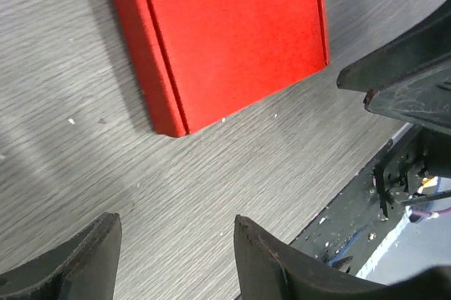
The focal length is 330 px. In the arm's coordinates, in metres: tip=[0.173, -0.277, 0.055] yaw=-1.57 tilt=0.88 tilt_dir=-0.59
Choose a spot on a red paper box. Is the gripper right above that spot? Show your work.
Red paper box: pixel (215, 45)
Going straight down, the gripper lands at: (134, 202)
Error right in the picture ≈ 0.032 m
Error up in the picture ≈ 0.082 m
Picture right, in the arm's axes = (cos(yaw), sin(yaw)) = (cos(-1.57), sin(-1.57)) = (0.001, -1.000)
Picture up, in the arm's axes = (-sin(yaw), cos(yaw)) = (1.000, 0.001)
Move = error right * picture right + error up * picture up = 0.032 * (0.001, -1.000) + 0.082 * (1.000, 0.001) = (0.082, -0.032) m
New position = tip + move = (0.173, -0.277) + (0.082, -0.032) = (0.255, -0.309) m
Length of the move = sqrt(0.082^2 + (-0.032)^2) = 0.088 m
Lined up (within 0.02 m)? 0.088 >= 0.02, so no
